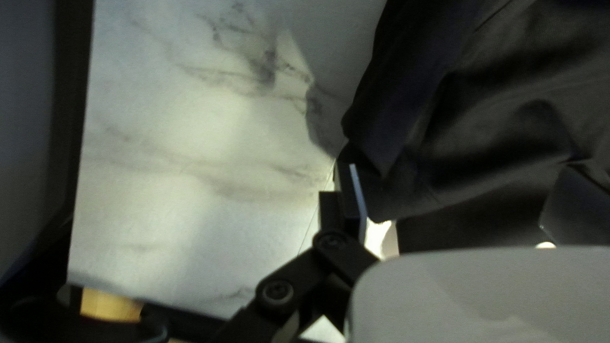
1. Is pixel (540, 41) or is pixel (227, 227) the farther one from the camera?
pixel (227, 227)
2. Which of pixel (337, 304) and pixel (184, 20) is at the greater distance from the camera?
pixel (184, 20)
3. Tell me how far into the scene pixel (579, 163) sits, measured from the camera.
about 20.5 cm
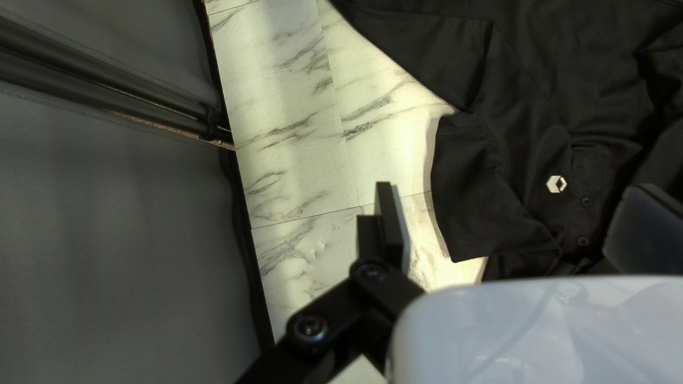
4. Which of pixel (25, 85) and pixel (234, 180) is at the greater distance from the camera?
pixel (234, 180)
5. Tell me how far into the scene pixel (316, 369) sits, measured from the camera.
about 8.8 cm
